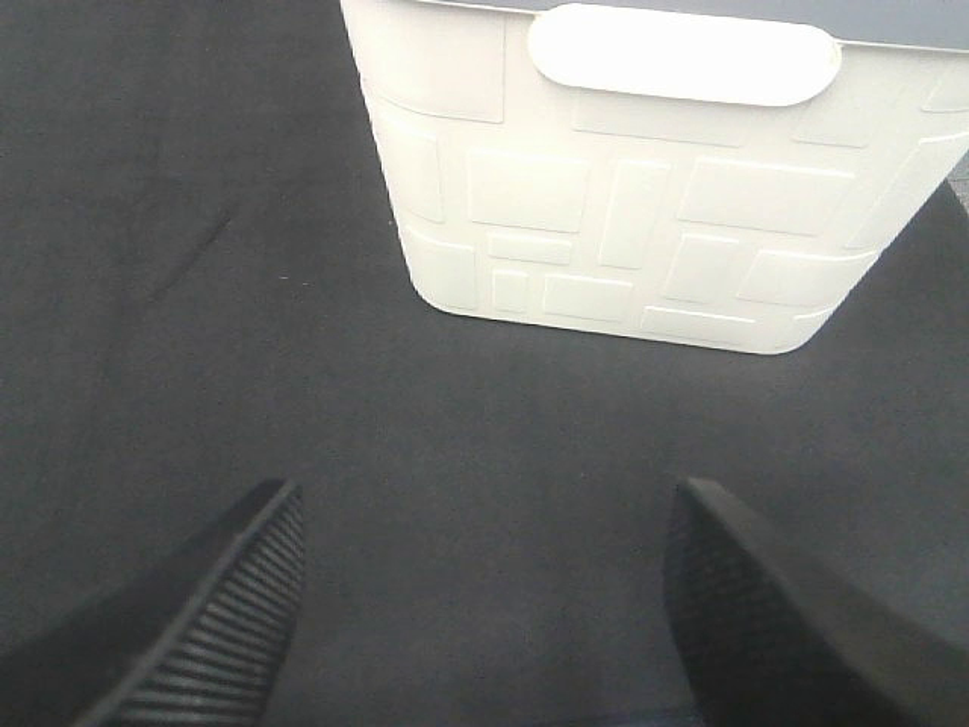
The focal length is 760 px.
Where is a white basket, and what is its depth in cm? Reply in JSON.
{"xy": [651, 199], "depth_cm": 28.9}
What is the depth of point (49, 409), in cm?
36.6
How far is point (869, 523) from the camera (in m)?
0.33
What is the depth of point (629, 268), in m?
0.33
